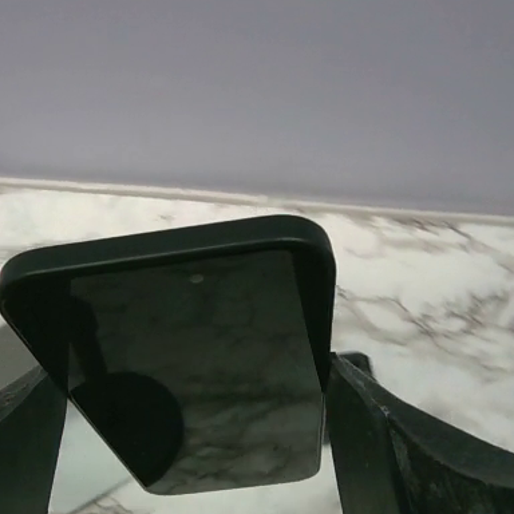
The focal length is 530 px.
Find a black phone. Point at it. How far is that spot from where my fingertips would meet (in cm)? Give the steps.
Where the fingertips would meet: pixel (196, 373), depth ≈ 14.9 cm
Black phone: pixel (185, 335), depth ≈ 12.3 cm
Forward = object depth − fingertip depth = 12.3 − 14.9 = -2.6 cm
Right of the fingertips ≈ -0.2 cm
Down from the fingertips ≈ -1.2 cm
Total distance = √(forward² + right² + down²) = √((-2.6)² + (-0.2)² + (-1.2)²) = 2.9 cm
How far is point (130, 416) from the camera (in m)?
0.154
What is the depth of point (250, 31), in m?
0.365
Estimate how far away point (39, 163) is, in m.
0.514
